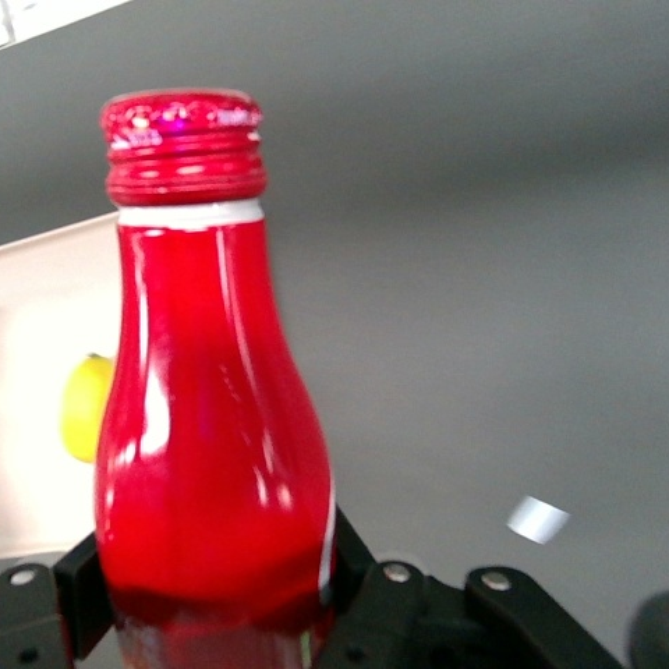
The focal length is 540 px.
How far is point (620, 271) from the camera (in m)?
0.35
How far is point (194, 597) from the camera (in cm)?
9.5
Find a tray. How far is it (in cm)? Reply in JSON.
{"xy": [31, 305], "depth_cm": 44.5}
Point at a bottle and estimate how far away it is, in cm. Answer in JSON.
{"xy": [216, 501], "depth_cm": 9.1}
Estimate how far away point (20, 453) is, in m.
0.46
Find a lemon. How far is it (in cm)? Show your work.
Position in the image: (89, 382)
Edge pixels: (72, 455), (95, 354)
Span in pixels = sqrt((95 - 72)^2 + (455 - 354)^2) = 104 px
Real span: about 7.9 cm
Distance from the camera = focal length * real span / span in pixels = 540 * 7.9 / 104 = 41.0 cm
